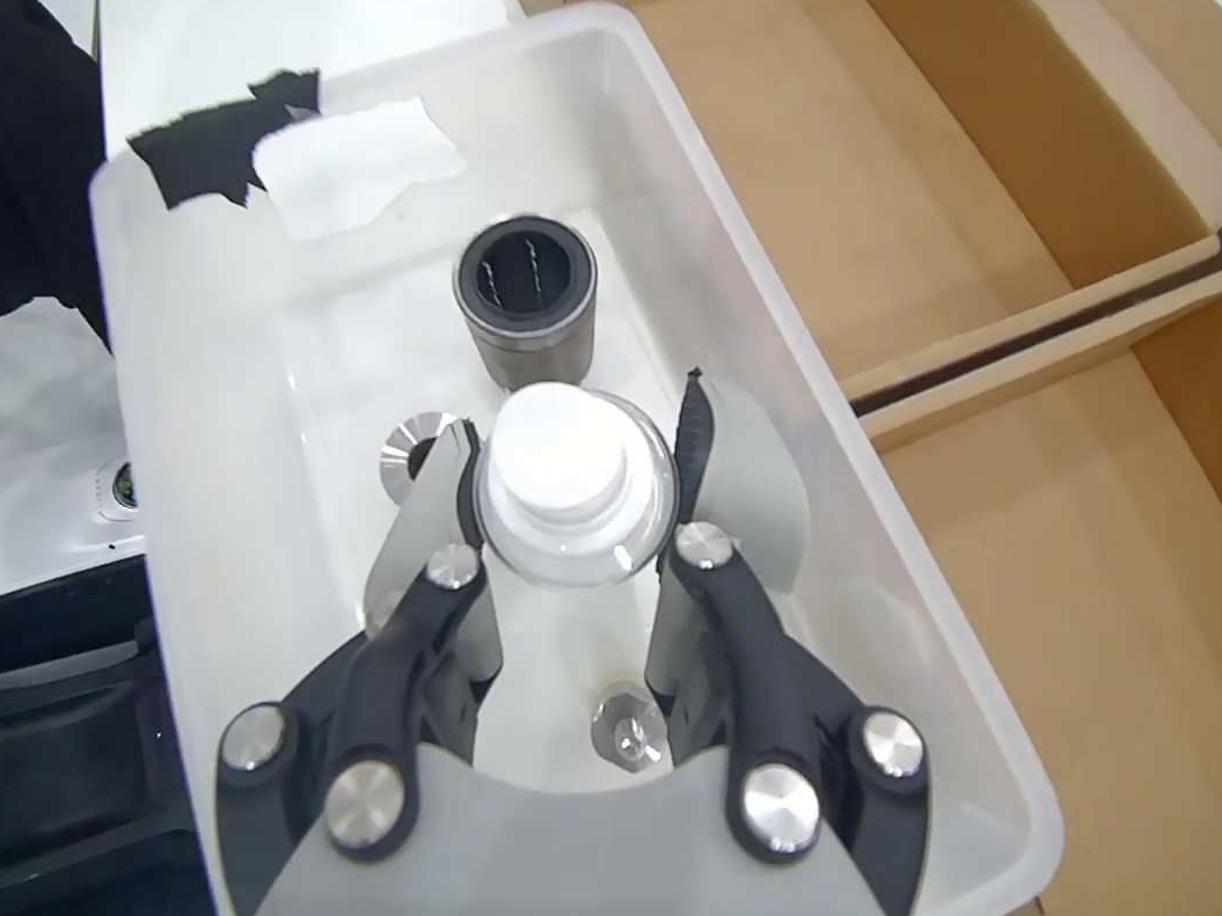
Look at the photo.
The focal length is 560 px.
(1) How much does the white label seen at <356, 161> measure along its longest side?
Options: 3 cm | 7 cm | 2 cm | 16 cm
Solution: 7 cm
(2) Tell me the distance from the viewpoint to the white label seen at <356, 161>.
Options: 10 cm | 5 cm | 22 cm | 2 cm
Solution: 22 cm
